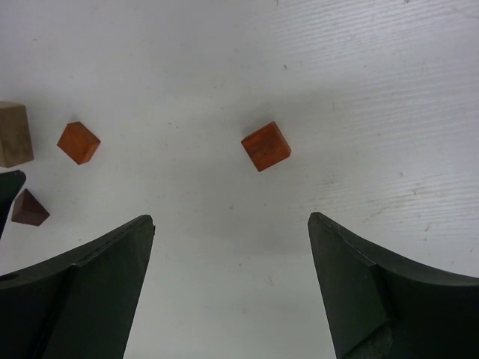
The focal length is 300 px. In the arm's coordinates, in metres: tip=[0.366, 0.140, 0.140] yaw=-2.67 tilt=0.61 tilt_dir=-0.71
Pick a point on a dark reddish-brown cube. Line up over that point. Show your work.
Dark reddish-brown cube: pixel (266, 147)
Spot straight below the gripper: (266, 168)
Gap right in the picture ≈ 0.000 m
Gap up in the picture ≈ 0.018 m
Picture right, in the arm's axes = (cos(yaw), sin(yaw)) = (cos(-2.67), sin(-2.67)) = (-0.891, -0.454)
Picture up, in the arm's axes = (-sin(yaw), cos(yaw)) = (0.454, -0.891)
Move = gap right × picture right + gap up × picture up = 0.000 × (-0.891, -0.454) + 0.018 × (0.454, -0.891) = (0.008, -0.016) m
New position = tip + move = (0.366, 0.140) + (0.008, -0.016) = (0.374, 0.124) m
Distance to move = √(0.008² + (-0.016)²) = 0.018 m
Lined up before the move (within 0.02 m)? 0.018 < 0.02, so yes
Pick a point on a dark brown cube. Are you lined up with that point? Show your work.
Dark brown cube: pixel (16, 142)
Spot straight below the gripper: (266, 168)
Gap right in the picture ≈ -0.254 m
Gap up in the picture ≈ 0.015 m
Picture right, in the arm's axes = (cos(yaw), sin(yaw)) = (cos(-2.67), sin(-2.67)) = (-0.891, -0.454)
Picture up, in the arm's axes = (-sin(yaw), cos(yaw)) = (0.454, -0.891)
Move = gap right × picture right + gap up × picture up = -0.254 × (-0.891, -0.454) + 0.015 × (0.454, -0.891) = (0.233, 0.102) m
New position = tip + move = (0.366, 0.140) + (0.233, 0.102) = (0.599, 0.242) m
Distance to move = √(0.233² + 0.102²) = 0.254 m
Lined up (within 0.02 m)? 0.254 ≥ 0.02, so no
